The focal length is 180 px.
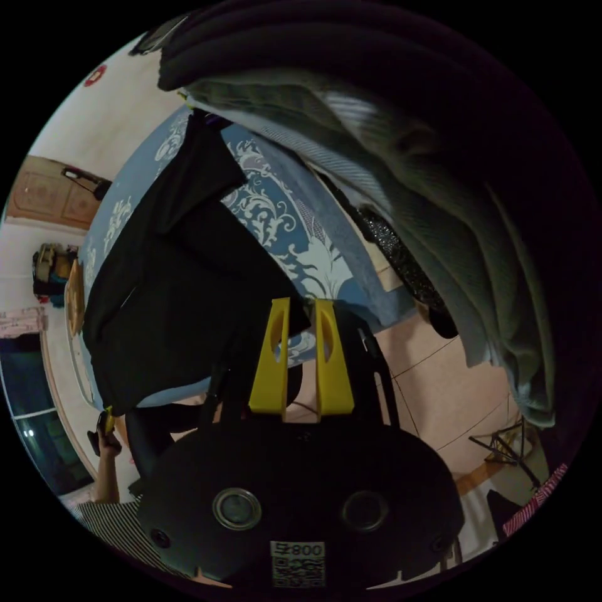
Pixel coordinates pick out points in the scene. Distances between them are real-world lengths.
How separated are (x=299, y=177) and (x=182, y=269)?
23.0 centimetres

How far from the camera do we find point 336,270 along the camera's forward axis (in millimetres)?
201

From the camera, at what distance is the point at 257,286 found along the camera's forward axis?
221 mm

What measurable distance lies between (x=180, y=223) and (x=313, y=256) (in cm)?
26.1

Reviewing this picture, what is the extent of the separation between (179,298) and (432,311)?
330 millimetres

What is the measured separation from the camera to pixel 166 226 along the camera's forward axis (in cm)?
26.4

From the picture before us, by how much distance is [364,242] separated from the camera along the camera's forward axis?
120 mm

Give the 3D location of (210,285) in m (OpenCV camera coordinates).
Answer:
(-0.136, -0.032, 0.234)

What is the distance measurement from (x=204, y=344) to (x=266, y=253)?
6.49 inches

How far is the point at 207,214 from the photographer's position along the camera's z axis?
244 millimetres

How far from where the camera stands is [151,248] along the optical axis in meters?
0.277

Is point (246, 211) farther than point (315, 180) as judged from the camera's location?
Yes

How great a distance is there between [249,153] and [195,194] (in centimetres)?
12.2

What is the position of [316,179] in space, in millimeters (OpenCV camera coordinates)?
(12, -117, 137)

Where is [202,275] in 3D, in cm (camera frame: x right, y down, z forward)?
(-15.2, -4.8, 23.7)

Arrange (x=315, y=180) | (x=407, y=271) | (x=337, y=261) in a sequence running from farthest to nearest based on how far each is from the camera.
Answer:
1. (x=337, y=261)
2. (x=315, y=180)
3. (x=407, y=271)

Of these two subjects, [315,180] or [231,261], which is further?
[231,261]

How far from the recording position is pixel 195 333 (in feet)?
0.791

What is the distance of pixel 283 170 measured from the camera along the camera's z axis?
0.578 feet

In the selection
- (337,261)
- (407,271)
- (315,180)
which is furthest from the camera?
(337,261)

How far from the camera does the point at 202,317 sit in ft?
0.779

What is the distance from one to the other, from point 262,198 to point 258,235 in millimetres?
60

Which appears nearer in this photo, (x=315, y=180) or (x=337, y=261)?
(x=315, y=180)
